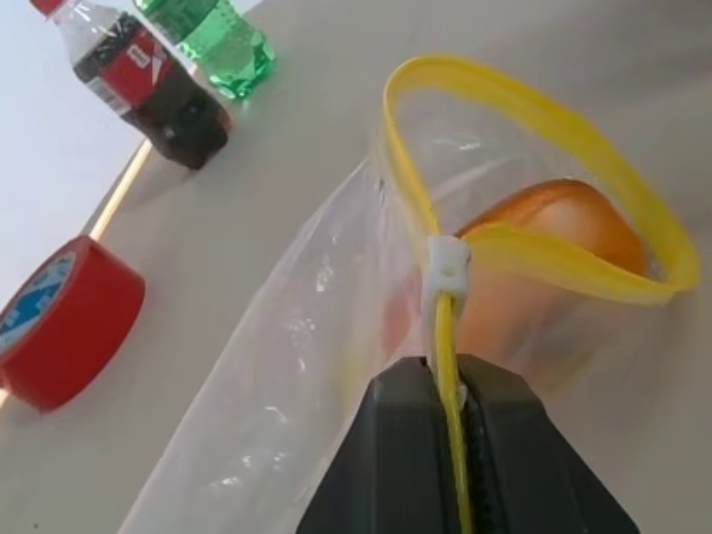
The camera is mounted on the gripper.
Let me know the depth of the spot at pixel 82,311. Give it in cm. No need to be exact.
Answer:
roughly 47 cm
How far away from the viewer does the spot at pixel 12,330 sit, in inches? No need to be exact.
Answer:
roughly 19 in
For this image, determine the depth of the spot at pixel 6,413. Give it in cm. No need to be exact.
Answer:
roughly 55 cm
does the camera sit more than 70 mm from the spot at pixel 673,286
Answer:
yes
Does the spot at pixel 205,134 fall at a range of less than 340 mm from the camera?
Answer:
no
